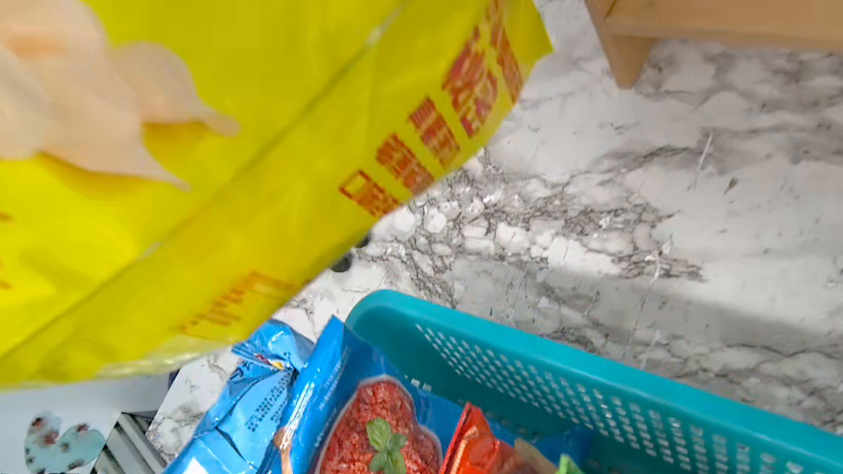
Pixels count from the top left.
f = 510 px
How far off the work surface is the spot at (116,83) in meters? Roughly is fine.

0.34 m

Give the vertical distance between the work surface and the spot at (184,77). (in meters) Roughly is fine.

0.34 m

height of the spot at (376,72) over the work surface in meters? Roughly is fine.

0.31 m

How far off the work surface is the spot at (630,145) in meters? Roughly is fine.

0.00 m

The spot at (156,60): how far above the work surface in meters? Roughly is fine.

0.34 m

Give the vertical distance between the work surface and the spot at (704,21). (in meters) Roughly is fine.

0.08 m

